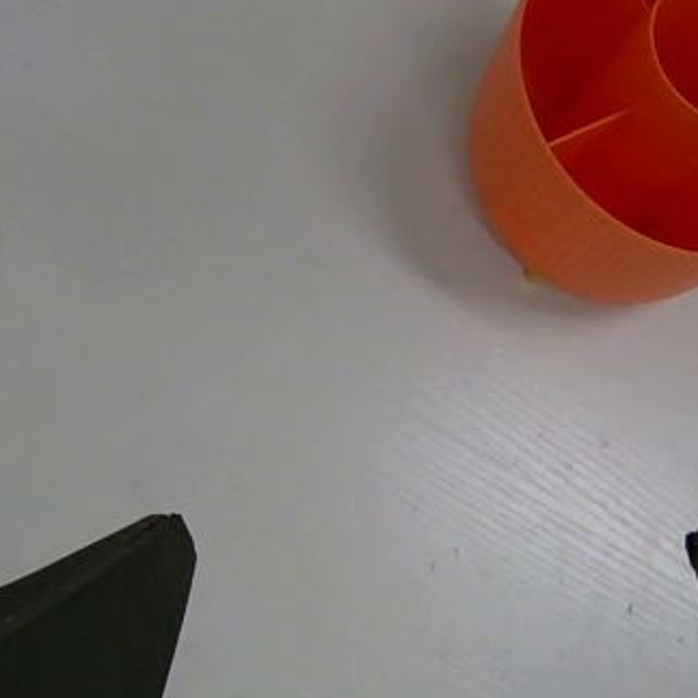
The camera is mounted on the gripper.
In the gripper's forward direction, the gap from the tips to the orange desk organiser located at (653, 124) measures 8.3 in.
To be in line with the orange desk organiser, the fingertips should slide 2.9 in to the right.
